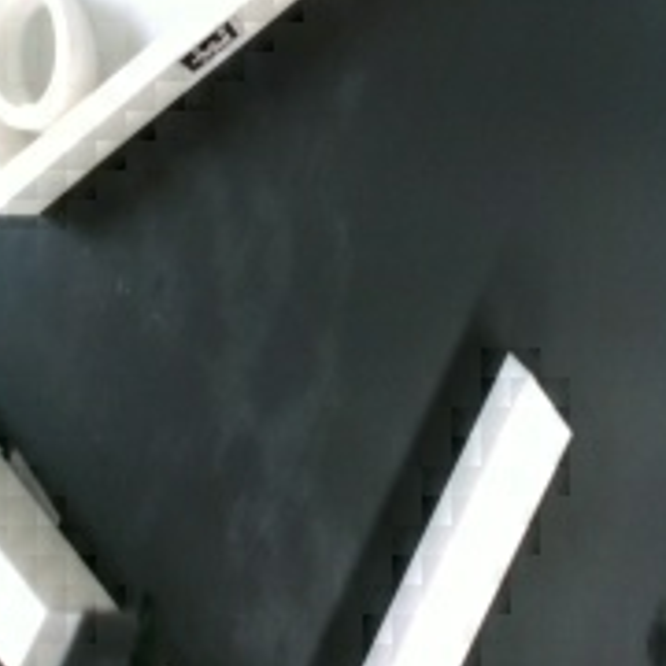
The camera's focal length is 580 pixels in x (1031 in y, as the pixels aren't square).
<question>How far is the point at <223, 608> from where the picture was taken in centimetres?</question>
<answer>Around 25.3 centimeters.</answer>
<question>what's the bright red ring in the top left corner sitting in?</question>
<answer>the ring is white, not red; it's in a white tray-like object</answer>
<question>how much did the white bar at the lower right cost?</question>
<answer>can't tell from a photo</answer>
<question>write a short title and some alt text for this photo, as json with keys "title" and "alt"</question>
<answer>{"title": "white pieces on a dark surface", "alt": "a blurry view of a dark surface with a white bar at the lower right, a white tray-like object holding a ring shape at the top left, and another pale object at the bottom left"}</answer>
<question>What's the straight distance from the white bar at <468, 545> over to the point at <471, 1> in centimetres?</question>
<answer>Around 12.1 centimeters.</answer>
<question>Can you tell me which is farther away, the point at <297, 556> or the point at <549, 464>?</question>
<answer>The point at <297, 556>.</answer>
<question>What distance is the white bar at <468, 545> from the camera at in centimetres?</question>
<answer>Around 21.1 centimeters.</answer>
